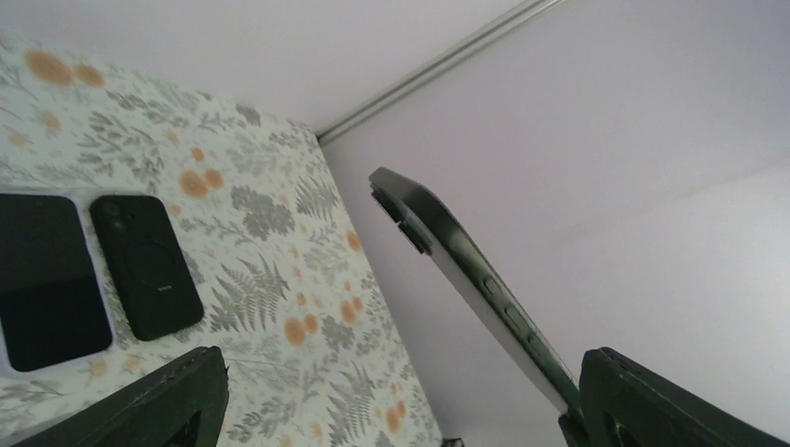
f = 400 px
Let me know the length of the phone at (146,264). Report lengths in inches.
6.0 in.
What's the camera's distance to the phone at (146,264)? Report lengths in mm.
404 mm.
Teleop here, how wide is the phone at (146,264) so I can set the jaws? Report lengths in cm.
7.4 cm.
